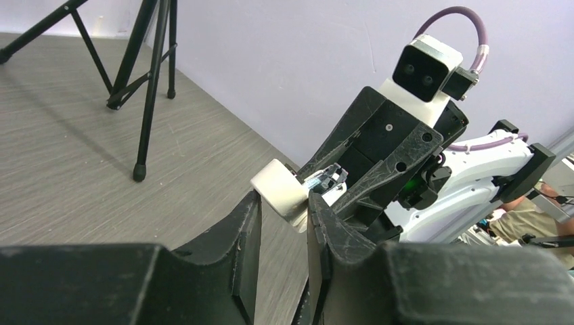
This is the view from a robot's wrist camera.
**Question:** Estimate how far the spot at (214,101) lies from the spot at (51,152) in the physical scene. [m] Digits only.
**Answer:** 0.442

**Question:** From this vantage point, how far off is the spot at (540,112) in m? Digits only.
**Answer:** 0.596

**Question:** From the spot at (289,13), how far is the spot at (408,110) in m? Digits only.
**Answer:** 0.570

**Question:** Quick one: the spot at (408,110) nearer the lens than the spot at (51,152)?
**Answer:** yes

